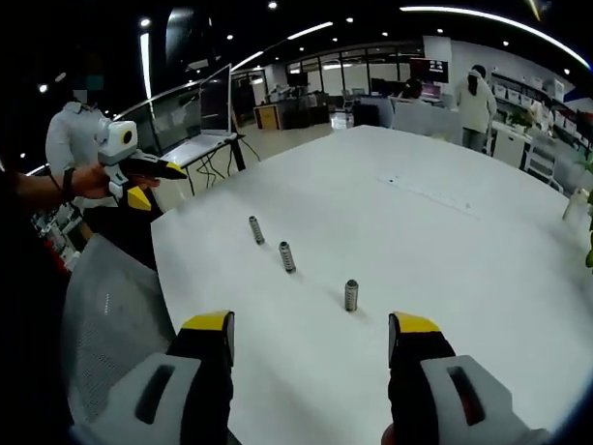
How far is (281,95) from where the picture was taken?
15.432 feet

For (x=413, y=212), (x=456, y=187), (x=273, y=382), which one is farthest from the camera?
(x=456, y=187)

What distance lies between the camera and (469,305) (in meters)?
0.195

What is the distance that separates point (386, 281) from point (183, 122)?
6494 mm

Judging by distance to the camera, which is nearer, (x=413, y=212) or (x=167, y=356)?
(x=167, y=356)

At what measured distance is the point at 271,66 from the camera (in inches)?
194.21

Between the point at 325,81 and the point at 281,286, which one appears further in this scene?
the point at 325,81

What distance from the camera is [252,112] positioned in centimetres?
557.5

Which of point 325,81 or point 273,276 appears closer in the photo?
point 273,276

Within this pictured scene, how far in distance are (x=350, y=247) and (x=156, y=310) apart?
1.262 feet

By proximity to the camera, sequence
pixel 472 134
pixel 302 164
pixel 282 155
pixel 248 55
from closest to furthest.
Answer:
pixel 302 164 < pixel 282 155 < pixel 472 134 < pixel 248 55

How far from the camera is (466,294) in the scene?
0.210 meters

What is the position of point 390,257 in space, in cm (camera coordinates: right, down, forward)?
(15.1, 5.7, 30.2)

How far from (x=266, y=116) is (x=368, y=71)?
3.221 m

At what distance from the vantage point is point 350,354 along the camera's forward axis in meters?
0.198

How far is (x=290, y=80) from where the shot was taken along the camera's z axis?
4.191 m

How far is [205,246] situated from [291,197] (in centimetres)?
23.6

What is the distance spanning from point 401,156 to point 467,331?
621 millimetres

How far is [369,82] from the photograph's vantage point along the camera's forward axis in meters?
4.587

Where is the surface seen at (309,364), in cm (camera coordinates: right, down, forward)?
(1.3, 16.5, 19.7)

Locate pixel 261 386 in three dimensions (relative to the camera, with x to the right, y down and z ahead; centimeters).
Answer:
(-4.4, 19.0, 18.0)

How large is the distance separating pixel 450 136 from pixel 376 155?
0.739 metres

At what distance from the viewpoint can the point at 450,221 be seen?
13.27 inches
